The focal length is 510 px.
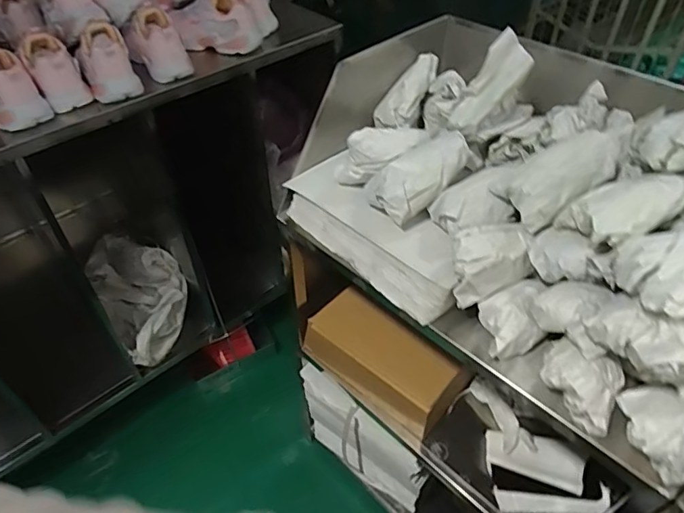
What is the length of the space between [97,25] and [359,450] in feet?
3.146

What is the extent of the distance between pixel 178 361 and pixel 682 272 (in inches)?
47.37

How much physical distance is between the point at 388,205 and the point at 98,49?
54.4 centimetres

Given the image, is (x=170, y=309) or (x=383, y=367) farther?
(x=170, y=309)

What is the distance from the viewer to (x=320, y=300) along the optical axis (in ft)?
3.331

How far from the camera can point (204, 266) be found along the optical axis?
1.570m

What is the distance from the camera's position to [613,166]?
616 mm

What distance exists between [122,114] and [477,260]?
653mm

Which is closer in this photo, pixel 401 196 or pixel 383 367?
pixel 401 196

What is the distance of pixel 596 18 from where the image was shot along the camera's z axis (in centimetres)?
193.7

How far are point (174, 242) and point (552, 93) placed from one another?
2.997 feet

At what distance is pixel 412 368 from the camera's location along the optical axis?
876mm

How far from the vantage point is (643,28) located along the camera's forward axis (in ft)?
6.020

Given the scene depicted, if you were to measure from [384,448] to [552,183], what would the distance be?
637 mm

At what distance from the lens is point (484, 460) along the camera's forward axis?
880mm

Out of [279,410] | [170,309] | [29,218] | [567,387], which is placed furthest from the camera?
[29,218]

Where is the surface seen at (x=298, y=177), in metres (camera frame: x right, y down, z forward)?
(-0.068, -0.124, 0.797)

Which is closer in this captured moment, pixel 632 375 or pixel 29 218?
pixel 632 375

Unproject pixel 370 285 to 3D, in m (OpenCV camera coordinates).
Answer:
(0.039, 0.040, 0.701)

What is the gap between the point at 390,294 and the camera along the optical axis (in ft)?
2.225

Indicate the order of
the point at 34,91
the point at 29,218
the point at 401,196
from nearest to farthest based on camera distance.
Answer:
the point at 401,196 < the point at 34,91 < the point at 29,218

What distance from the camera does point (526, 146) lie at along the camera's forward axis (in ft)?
2.349

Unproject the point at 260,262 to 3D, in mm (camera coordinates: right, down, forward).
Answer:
(-242, 19, 1496)
